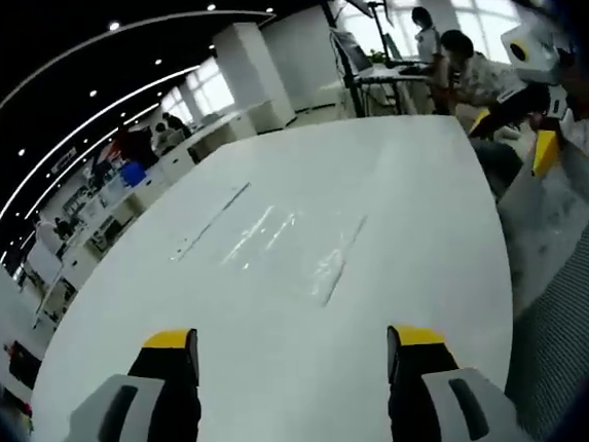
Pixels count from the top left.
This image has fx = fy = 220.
Judging from the image, how far is the point at (x=451, y=319) from the point at (x=176, y=169)?
1: 6.09 m
2: 3.90 m
3: 2.49 m
4: 1.60 m
3
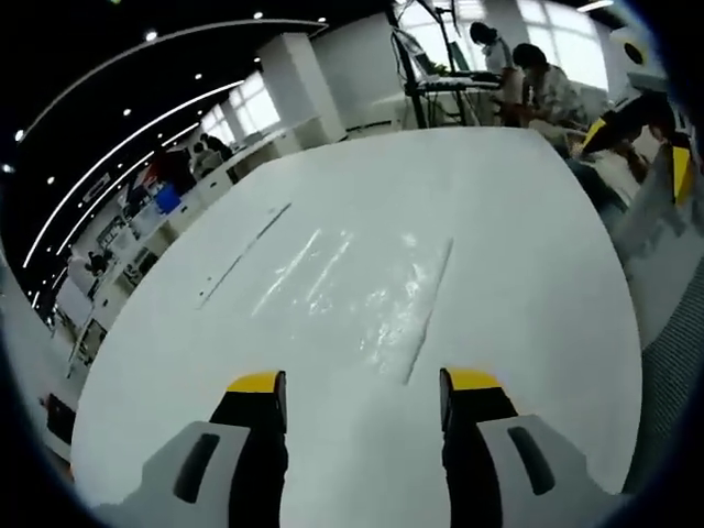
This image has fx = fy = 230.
Judging from the image, how far is the point at (x=485, y=369) from the point at (x=293, y=325)?
1: 0.52 m
2: 0.25 m
2
